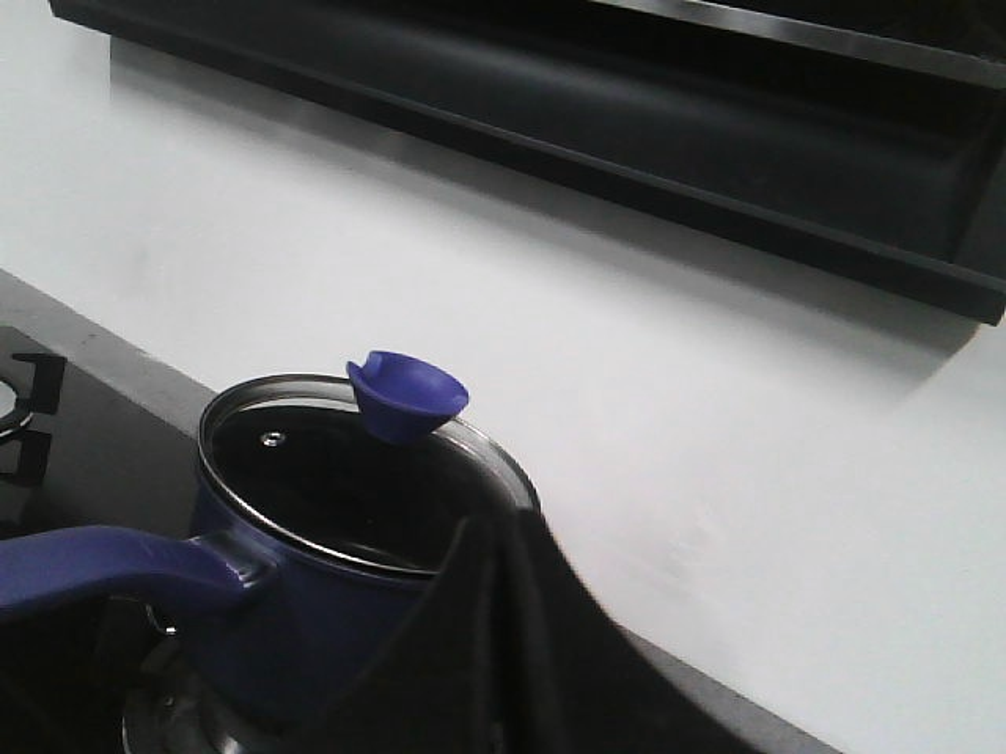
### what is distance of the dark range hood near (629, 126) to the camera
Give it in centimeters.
about 52.9 centimeters

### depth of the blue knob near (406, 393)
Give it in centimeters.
about 39.1 centimeters

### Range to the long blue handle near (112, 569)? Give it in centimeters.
about 24.7 centimeters

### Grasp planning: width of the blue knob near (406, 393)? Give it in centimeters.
about 4.8 centimeters

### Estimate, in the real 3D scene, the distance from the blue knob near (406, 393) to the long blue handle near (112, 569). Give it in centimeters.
about 16.9 centimeters

